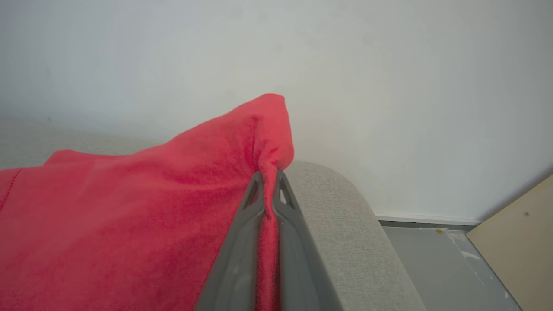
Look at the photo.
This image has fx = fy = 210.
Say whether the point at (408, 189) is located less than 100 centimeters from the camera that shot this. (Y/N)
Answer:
Y
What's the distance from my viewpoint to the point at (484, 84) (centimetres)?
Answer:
37.2 centimeters
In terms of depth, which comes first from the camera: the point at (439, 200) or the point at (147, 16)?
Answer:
the point at (147, 16)
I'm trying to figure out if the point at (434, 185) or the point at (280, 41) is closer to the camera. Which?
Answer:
the point at (280, 41)
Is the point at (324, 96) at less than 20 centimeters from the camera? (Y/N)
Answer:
N
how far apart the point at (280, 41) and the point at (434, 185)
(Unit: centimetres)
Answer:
51.1 centimeters
